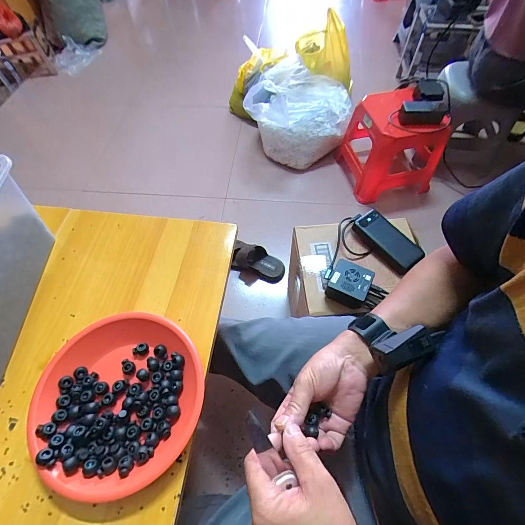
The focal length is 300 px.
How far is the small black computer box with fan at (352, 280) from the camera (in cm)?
62.8
